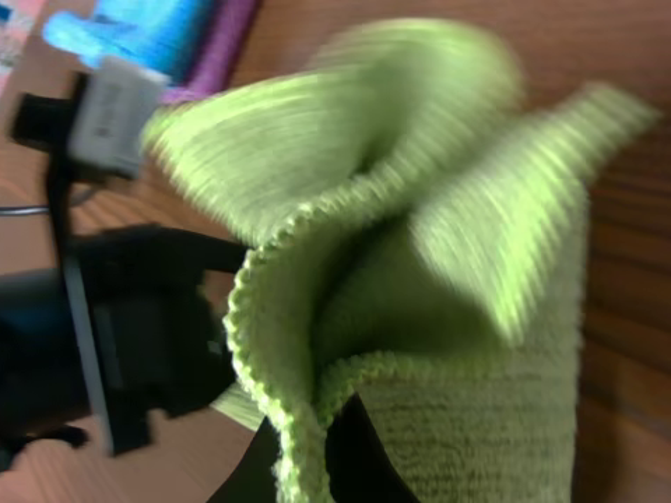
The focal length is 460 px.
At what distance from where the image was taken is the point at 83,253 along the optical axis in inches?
4.71

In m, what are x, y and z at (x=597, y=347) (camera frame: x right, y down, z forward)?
(0.084, 0.031, 0.149)

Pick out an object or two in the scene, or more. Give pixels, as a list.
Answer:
- cloth (431, 280)

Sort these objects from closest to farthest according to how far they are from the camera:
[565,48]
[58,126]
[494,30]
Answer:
[58,126] → [565,48] → [494,30]

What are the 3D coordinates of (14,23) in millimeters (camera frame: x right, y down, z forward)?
(-618, -440, 832)

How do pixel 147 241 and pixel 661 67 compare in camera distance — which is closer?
pixel 147 241

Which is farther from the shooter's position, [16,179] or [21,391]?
[16,179]

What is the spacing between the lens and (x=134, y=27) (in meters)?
0.308

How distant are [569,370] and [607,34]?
0.422ft

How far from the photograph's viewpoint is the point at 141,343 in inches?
5.36

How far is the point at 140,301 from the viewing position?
0.443ft

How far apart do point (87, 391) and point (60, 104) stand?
9.7 centimetres

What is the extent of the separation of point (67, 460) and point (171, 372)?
0.214m

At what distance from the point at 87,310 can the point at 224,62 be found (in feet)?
0.781

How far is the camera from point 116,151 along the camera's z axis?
15.5cm

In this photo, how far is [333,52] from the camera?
260 mm

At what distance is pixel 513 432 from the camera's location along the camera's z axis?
130 millimetres

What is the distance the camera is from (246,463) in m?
0.060
